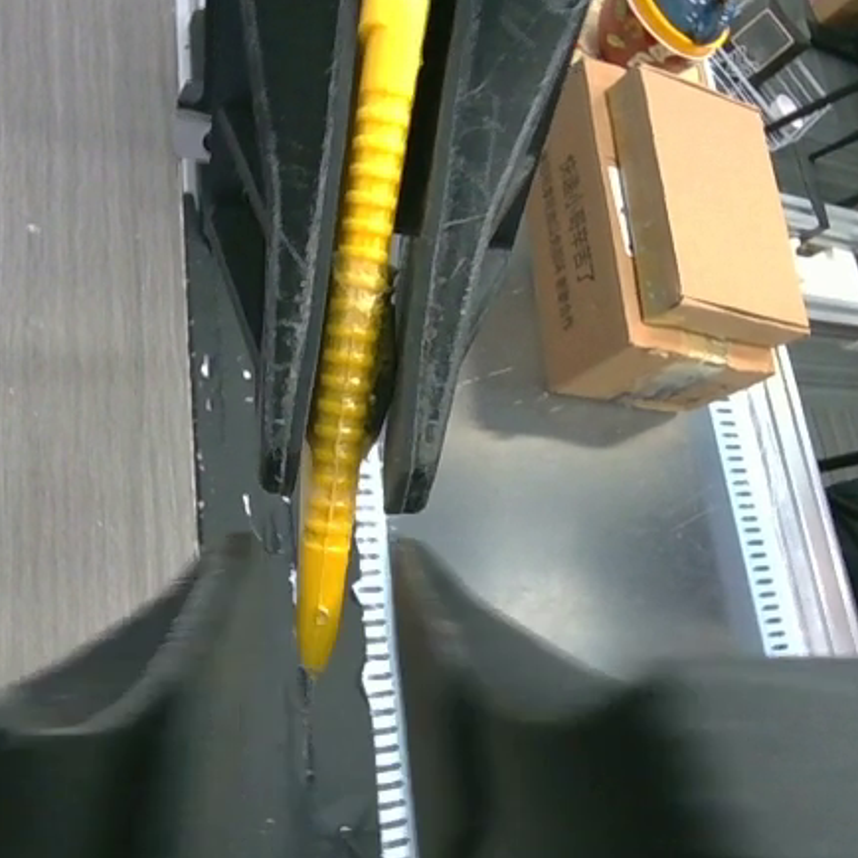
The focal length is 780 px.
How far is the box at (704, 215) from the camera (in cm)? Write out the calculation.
Physical span ≈ 20.8 cm
Edge pixels: (677, 77), (729, 339)
Span in pixels = √((729 - 677)² + (339 - 77)²) = 267 px
Depth = focal length × physical span / span in pixels = 780 × 20.8 / 267 = 60.8 cm
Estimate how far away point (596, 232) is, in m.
0.576
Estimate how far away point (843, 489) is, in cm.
77.2
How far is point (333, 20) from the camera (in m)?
0.110
